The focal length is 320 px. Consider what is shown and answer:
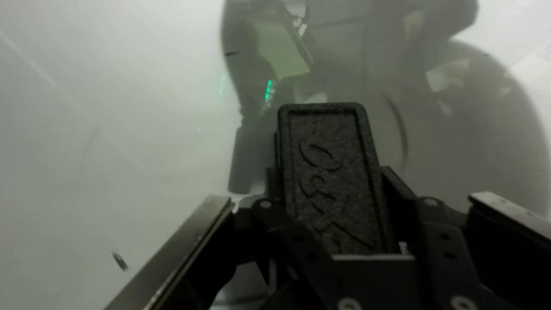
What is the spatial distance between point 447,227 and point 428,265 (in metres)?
0.023

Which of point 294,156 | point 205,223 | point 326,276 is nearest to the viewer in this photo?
point 326,276

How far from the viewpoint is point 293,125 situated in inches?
6.51

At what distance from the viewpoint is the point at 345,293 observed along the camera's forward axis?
0.072 m

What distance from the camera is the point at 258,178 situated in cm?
18.7

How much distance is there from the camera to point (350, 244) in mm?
132

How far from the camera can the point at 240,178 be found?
187 millimetres

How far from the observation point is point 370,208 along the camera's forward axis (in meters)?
0.141

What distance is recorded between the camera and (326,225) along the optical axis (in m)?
0.136

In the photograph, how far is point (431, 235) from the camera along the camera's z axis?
97mm

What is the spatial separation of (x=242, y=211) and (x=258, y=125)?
0.082 meters

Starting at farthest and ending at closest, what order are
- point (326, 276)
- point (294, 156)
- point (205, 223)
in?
point (294, 156) > point (205, 223) > point (326, 276)

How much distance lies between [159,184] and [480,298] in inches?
6.33

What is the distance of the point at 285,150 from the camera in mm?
157

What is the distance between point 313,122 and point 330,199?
45 mm

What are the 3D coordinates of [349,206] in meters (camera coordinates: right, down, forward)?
(0.034, 0.023, 0.142)

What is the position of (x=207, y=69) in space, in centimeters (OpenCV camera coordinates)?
(-4.6, -5.9, 21.5)

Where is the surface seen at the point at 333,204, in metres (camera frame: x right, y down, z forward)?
(0.026, 0.022, 0.142)

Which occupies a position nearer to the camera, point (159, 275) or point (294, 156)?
point (159, 275)

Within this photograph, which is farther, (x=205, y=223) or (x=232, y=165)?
(x=232, y=165)

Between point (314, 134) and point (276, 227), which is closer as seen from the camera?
point (276, 227)
